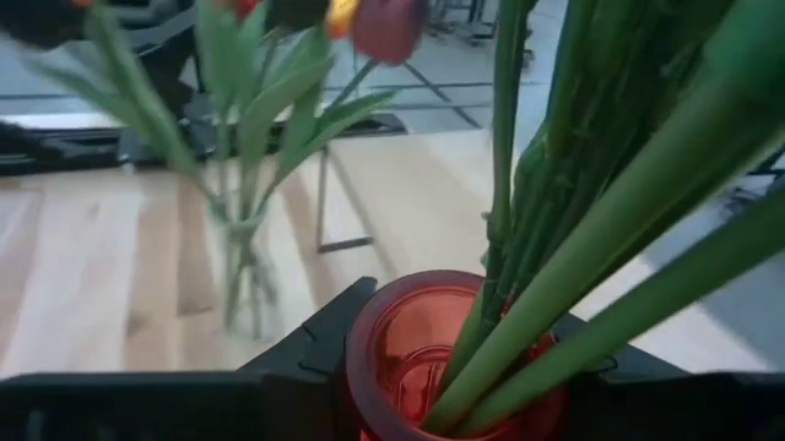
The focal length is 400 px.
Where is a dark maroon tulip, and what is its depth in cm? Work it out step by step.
Pixel: (388, 25)
Opposite edges: (351, 33), (421, 33)
Size in the image = 421 - 351 = 70 px
Physical size ≈ 3.6 cm
Depth = focal length × physical size / size in the image = 400 × 3.6 / 70 = 20.6 cm
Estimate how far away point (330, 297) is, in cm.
42.8
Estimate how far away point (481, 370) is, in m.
0.067
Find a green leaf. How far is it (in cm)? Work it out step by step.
Pixel: (350, 112)
Opposite edges: (279, 164), (376, 93)
Size in the image = √((376 - 279)² + (164 - 93)²) = 120 px
Physical size ≈ 8.0 cm
Depth = focal length × physical size / size in the image = 400 × 8.0 / 120 = 26.7 cm
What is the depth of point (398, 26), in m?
0.196
